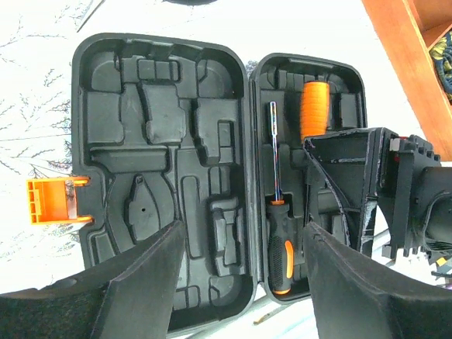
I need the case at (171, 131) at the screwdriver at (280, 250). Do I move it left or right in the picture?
right
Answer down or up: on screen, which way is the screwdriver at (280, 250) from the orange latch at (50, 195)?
down
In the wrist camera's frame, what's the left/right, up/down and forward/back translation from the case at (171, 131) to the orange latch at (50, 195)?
87 millimeters left, then 54 millimeters down, then 26 millimeters back
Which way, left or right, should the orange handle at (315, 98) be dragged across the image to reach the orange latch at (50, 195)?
left
